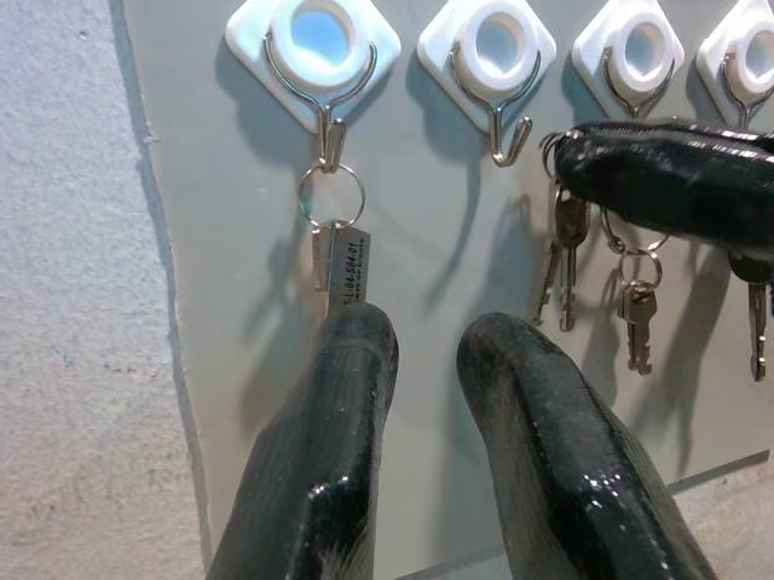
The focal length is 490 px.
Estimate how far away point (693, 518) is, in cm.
26.8
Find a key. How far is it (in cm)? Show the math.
Position in the image: (637, 302)
Edges: (633, 369), (640, 281)
Span in pixels = sqrt((640 - 633)^2 + (369 - 281)^2) = 88 px
True span ≈ 4.0 cm
Distance from the camera = focal length * true span / span in pixels = 490 * 4.0 / 88 = 22.3 cm
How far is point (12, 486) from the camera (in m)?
0.151
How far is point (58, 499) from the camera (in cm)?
15.6
